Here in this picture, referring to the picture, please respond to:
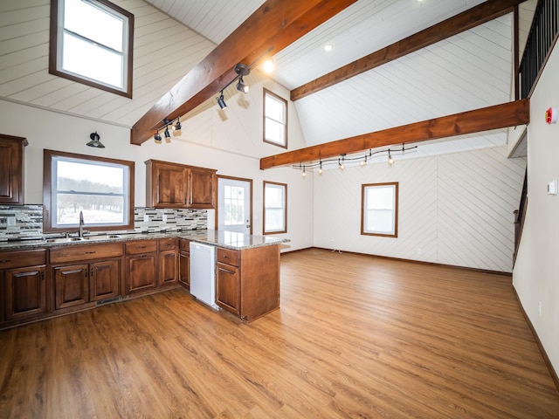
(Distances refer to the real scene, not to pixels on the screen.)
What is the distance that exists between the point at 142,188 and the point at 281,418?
3.93 m

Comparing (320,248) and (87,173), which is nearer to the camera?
(87,173)

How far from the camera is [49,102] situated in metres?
3.20

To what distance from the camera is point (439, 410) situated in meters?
1.58

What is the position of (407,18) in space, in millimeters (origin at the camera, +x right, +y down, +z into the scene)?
(2265, -3378, 4059)

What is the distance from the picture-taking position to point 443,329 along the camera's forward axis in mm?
2656

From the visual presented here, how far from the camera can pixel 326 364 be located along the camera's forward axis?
206cm

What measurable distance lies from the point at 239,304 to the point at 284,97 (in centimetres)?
593

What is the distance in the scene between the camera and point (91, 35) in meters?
3.55

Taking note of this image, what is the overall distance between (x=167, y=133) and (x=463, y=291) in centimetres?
544

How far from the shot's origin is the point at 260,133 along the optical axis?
6051 millimetres

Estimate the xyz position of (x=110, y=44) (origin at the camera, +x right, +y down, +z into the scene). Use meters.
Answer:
(-2.74, -2.68, 3.71)

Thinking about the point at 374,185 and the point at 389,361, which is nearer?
the point at 389,361

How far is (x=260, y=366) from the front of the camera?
2037mm

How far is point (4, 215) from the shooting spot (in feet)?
9.43

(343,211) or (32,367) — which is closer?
(32,367)

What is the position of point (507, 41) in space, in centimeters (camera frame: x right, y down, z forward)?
(377, -278, 379)

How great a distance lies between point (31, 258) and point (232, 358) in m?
2.67

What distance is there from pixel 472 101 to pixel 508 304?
3.81 metres

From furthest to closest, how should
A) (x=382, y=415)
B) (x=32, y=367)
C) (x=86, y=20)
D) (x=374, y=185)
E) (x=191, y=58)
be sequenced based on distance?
(x=374, y=185) → (x=191, y=58) → (x=86, y=20) → (x=32, y=367) → (x=382, y=415)

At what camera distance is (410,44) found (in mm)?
4422

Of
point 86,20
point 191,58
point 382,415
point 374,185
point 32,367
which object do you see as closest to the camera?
point 382,415

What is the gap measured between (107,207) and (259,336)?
3227mm
